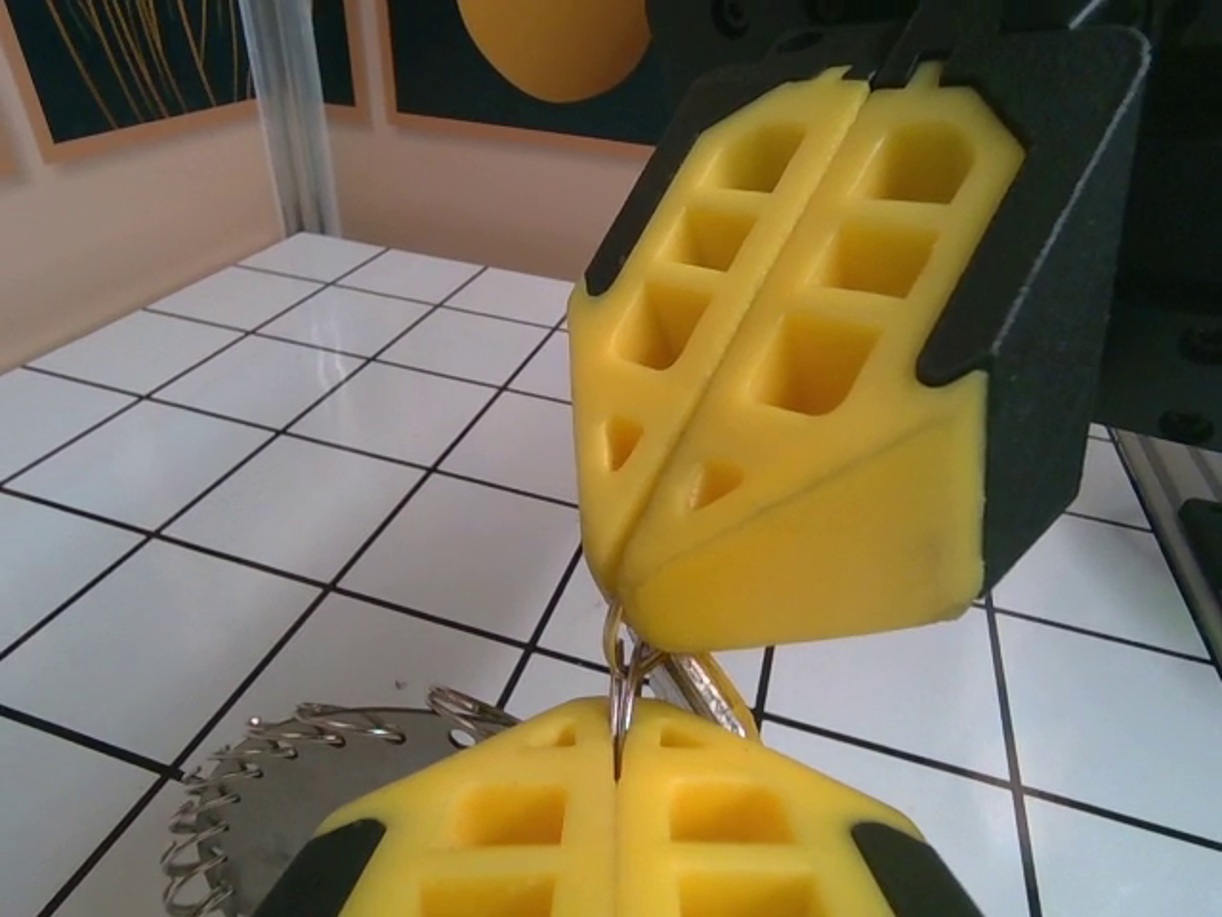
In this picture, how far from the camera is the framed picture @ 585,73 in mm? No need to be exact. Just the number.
627
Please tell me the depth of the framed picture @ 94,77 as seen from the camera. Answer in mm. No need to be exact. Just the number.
535
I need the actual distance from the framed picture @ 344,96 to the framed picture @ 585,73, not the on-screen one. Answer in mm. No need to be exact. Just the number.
238
